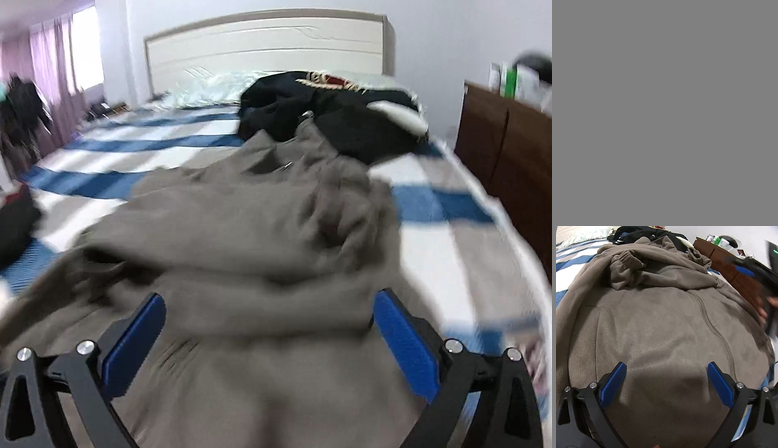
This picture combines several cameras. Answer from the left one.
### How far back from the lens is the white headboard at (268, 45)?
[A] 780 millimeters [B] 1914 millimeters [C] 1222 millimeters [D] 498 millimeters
C

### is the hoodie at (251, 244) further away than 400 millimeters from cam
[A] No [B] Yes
A

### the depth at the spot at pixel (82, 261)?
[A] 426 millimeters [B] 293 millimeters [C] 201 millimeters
C

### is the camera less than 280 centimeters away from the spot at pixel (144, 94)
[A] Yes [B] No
A

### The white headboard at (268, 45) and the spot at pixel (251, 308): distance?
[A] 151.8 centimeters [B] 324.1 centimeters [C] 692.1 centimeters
A

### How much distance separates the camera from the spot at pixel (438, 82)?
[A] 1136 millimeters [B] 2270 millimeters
A

